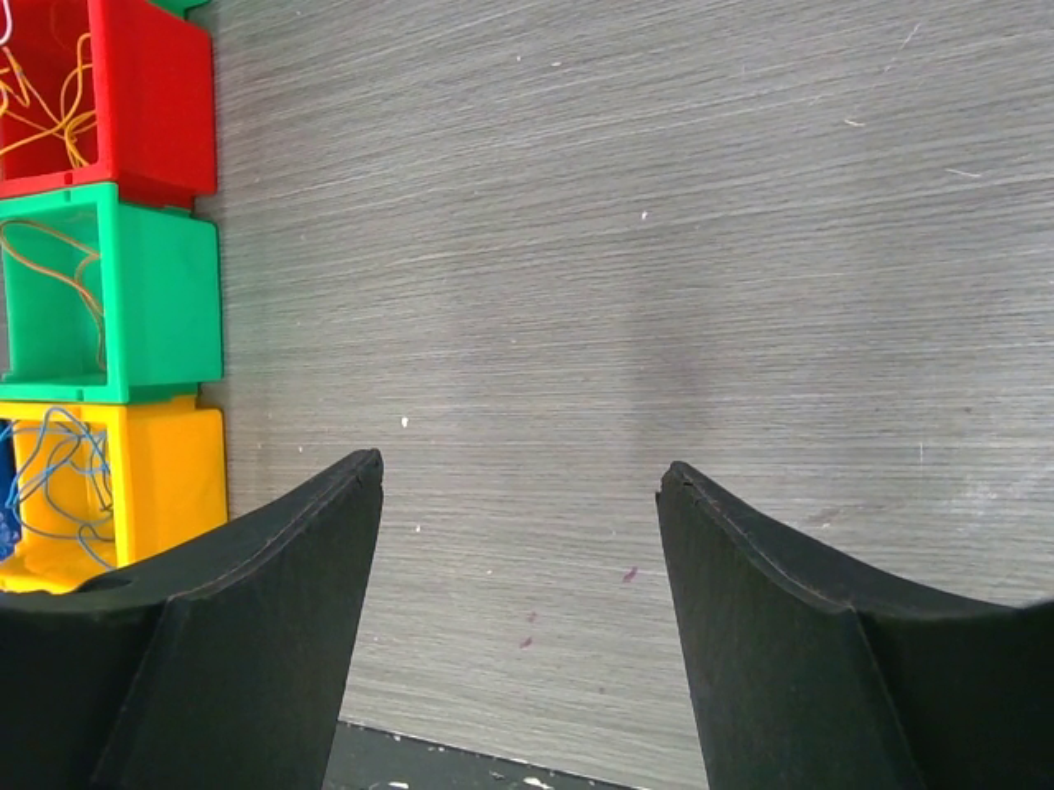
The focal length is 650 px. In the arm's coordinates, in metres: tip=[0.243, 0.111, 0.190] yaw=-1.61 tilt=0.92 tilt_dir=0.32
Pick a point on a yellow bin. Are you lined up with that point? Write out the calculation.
Yellow bin: at (167, 492)
Spot straight below the gripper: (678, 422)
Error right in the image ≈ -0.288 m
Error up in the image ≈ -0.049 m
Image right, in the arm's axes = (cos(yaw), sin(yaw)) = (cos(-1.61), sin(-1.61)) = (-0.039, -0.999)
Image up, in the arm's axes = (-sin(yaw), cos(yaw)) = (0.999, -0.039)
Move = error right × image right + error up × image up = -0.288 × (-0.039, -0.999) + (-0.049) × (0.999, -0.039) = (-0.038, 0.290) m
Target = tip + move = (0.243, 0.111) + (-0.038, 0.290) = (0.205, 0.401) m
Length of the move = √((-0.038)² + 0.290²) = 0.292 m
Lined up (within 0.02 m)? 0.292 ≥ 0.02, so no
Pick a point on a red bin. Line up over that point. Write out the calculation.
Red bin: at (119, 69)
Spot straight below the gripper: (678, 422)
Error right in the image ≈ -0.288 m
Error up in the image ≈ 0.187 m
Image right, in the arm's axes = (cos(yaw), sin(yaw)) = (cos(-1.61), sin(-1.61)) = (-0.039, -0.999)
Image up, in the arm's axes = (-sin(yaw), cos(yaw)) = (0.999, -0.039)
Move = error right × image right + error up × image up = -0.288 × (-0.039, -0.999) + 0.187 × (0.999, -0.039) = (0.198, 0.280) m
Target = tip + move = (0.243, 0.111) + (0.198, 0.280) = (0.441, 0.391) m
Length of the move = √(0.198² + 0.280²) = 0.343 m
Lined up to begin with (within 0.02 m)? 0.343 ≥ 0.02, so no
